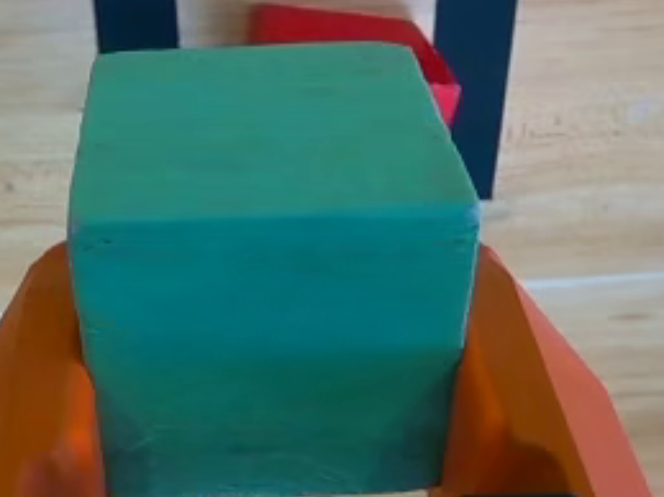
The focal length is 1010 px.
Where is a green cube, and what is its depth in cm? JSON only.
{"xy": [273, 257], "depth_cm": 10.3}
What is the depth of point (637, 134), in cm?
26.2
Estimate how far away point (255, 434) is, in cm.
11.6
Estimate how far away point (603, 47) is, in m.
0.25
